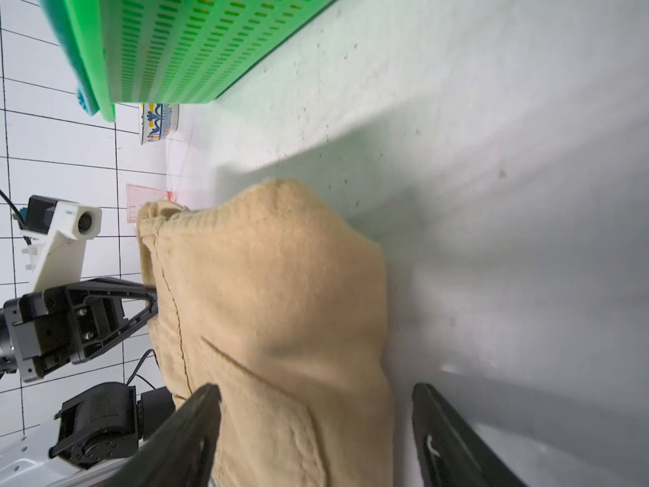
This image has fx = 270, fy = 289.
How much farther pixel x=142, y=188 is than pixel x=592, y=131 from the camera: 57.0 centimetres.
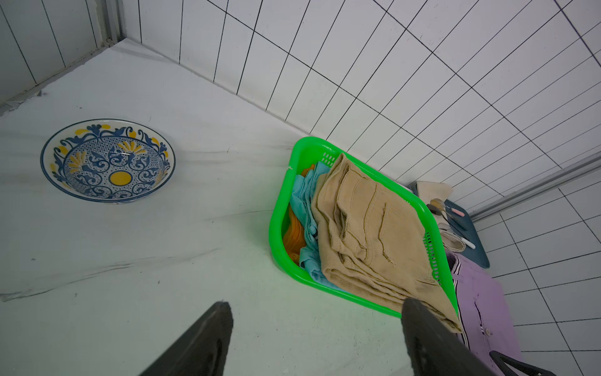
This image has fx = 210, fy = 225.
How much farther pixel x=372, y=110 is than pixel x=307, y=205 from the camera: 15.8 centimetres.
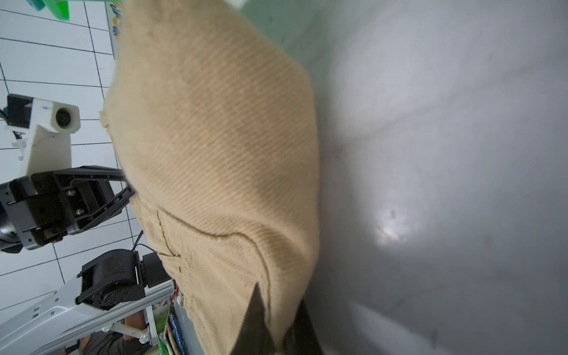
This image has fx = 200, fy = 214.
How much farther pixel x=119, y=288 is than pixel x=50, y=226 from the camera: 13.3 centimetres.
